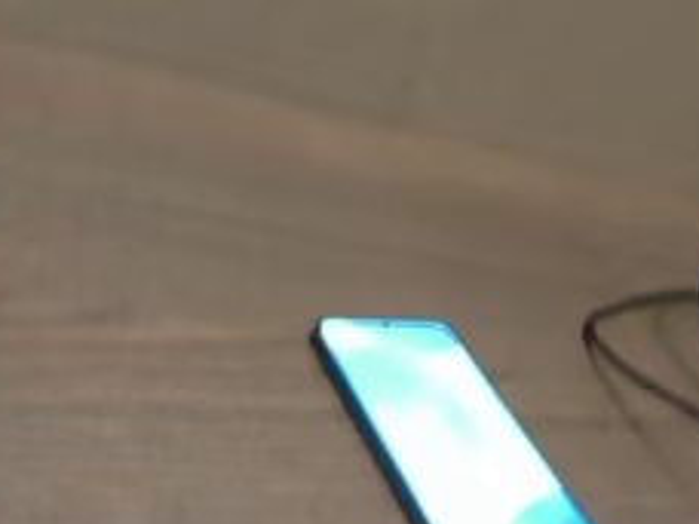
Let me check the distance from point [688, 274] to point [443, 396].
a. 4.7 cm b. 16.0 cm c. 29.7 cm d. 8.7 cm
c

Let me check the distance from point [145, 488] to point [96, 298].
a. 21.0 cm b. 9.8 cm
b

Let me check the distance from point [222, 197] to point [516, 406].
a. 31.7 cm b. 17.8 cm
b

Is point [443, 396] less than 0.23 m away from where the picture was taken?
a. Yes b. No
b

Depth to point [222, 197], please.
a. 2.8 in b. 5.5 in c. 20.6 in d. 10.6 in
c

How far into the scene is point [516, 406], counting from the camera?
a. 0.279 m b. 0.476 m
b

